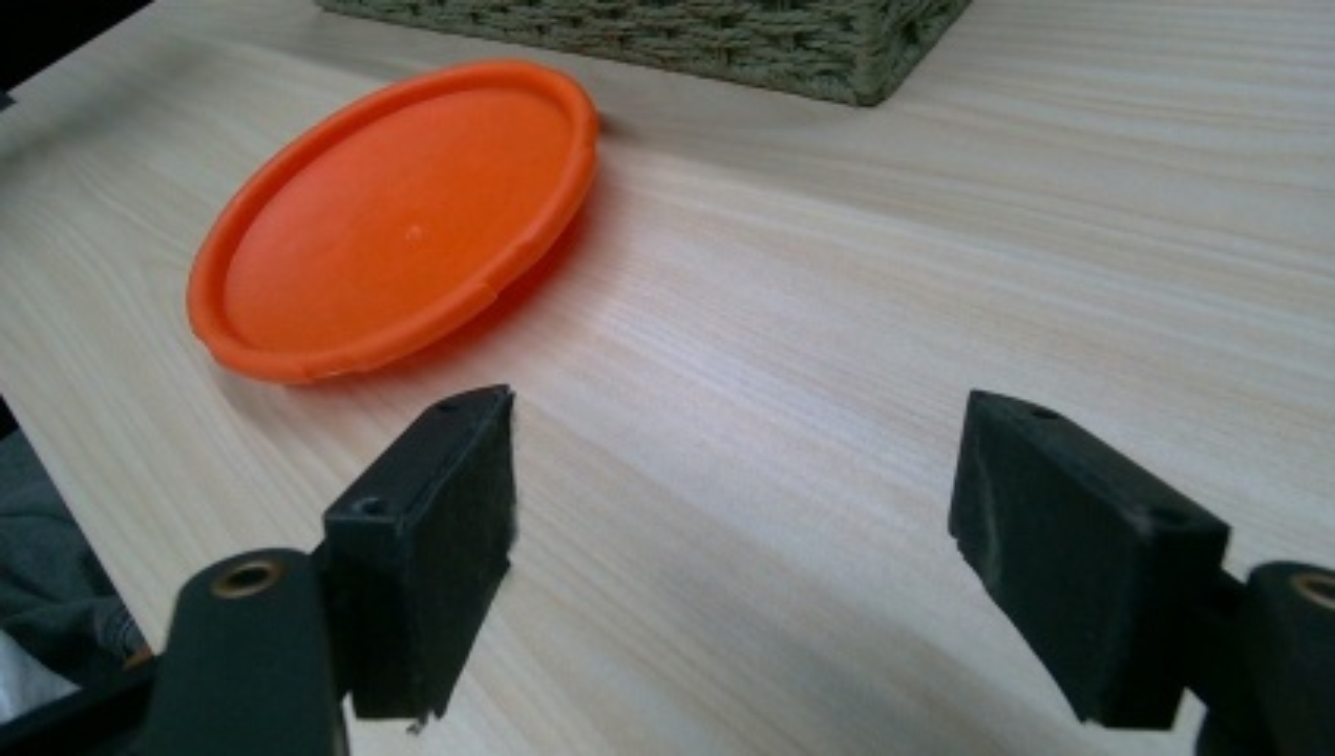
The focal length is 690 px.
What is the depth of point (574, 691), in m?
0.14
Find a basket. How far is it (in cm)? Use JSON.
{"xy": [835, 51], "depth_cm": 21.4}
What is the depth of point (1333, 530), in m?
0.12
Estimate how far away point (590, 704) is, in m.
0.14
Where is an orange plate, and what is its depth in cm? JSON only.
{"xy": [420, 196], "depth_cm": 25.5}
